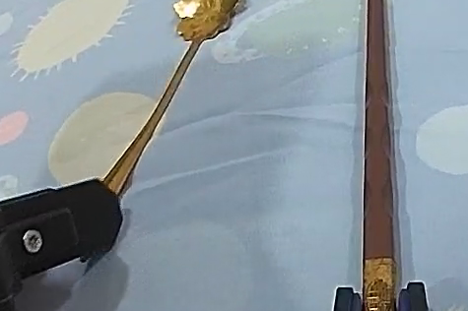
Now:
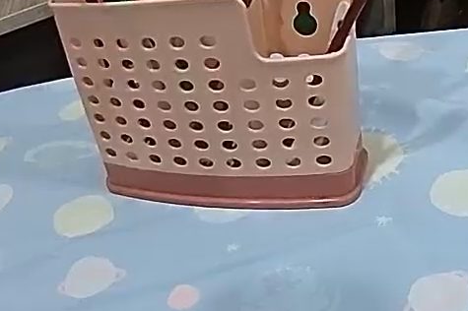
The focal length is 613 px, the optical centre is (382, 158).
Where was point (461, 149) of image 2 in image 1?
out of view
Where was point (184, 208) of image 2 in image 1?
out of view
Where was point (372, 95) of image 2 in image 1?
out of view
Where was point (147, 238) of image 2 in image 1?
out of view
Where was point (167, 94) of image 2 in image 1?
out of view
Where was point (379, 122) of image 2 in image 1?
out of view
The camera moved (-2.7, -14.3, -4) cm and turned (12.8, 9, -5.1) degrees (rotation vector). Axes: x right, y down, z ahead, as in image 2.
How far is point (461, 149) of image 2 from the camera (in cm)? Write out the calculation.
In image 1: out of view, so can't triangulate
Depth by eye: about 42.9 cm
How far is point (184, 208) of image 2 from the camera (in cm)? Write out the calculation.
In image 1: out of view, so can't triangulate
Depth by eye: about 39.5 cm
